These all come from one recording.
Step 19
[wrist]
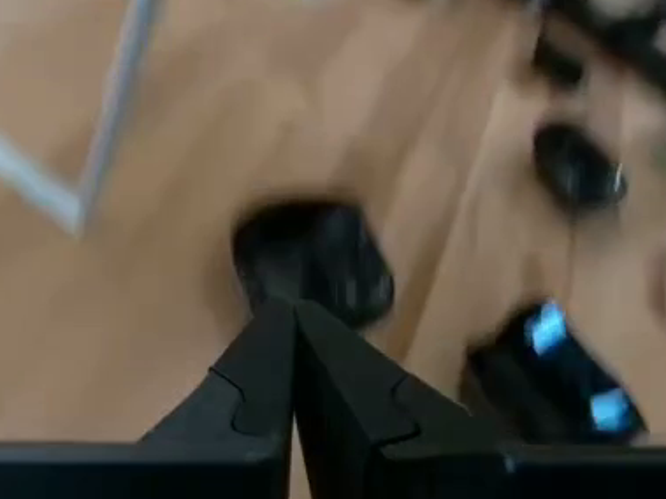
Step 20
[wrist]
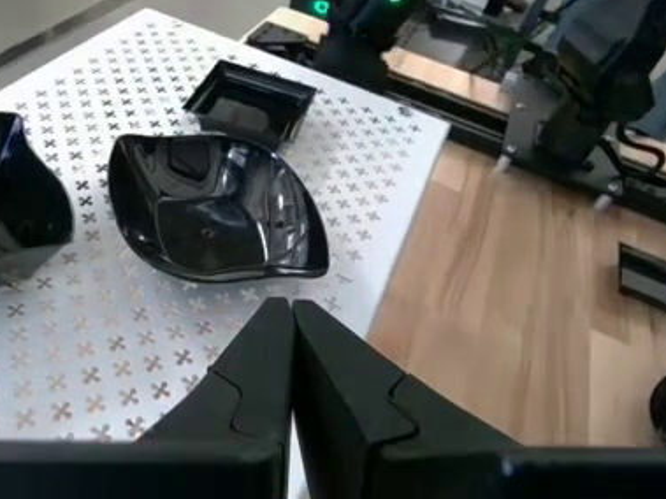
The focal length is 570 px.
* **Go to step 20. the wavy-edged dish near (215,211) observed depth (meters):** 0.242
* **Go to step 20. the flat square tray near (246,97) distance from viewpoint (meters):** 0.327
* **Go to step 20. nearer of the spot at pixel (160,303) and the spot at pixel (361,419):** spot at pixel (361,419)
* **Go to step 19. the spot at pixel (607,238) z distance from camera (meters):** 0.469
